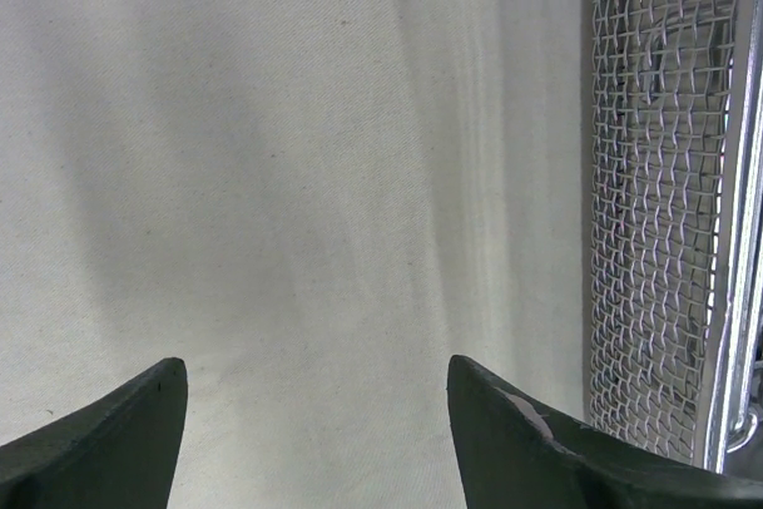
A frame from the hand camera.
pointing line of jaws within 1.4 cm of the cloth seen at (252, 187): No.
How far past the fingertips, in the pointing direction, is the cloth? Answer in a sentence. Projected onto the approach axis, the distance from the fingertips to the cloth comes to 5.6 cm.
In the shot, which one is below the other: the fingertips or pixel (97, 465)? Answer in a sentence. In the shot, pixel (97, 465) is below the fingertips.
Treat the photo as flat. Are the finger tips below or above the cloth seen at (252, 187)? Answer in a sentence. In the photo, the finger tips are below the cloth seen at (252, 187).
